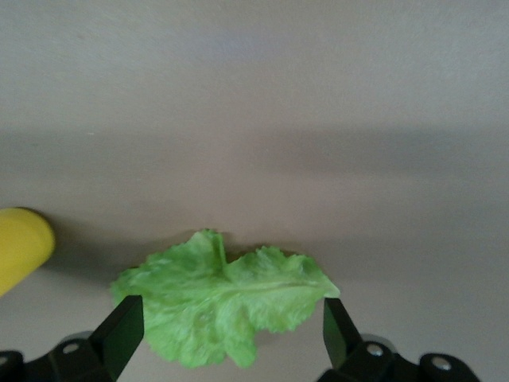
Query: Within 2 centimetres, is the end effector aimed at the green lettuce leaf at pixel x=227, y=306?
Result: no
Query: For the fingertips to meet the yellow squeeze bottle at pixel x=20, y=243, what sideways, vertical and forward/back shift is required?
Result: left by 13.9 centimetres / up by 2.4 centimetres / forward by 3.4 centimetres
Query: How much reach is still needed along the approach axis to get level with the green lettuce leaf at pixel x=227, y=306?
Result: 6.4 centimetres
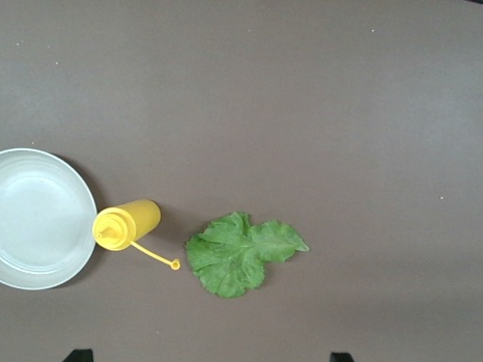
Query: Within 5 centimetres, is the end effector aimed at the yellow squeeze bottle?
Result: no
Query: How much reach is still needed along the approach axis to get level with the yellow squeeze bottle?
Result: 26.4 centimetres
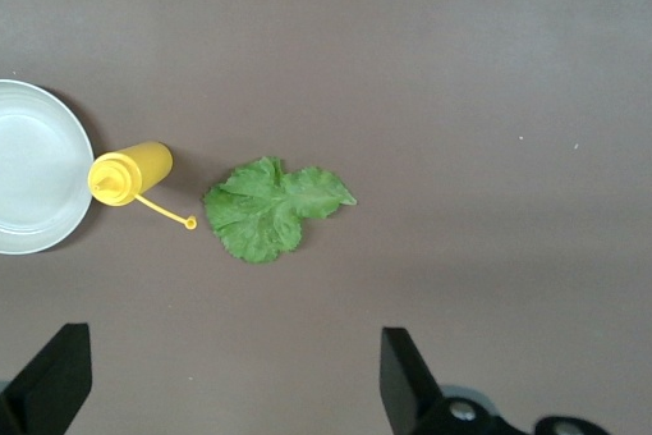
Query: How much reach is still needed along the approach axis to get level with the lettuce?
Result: 39.4 centimetres
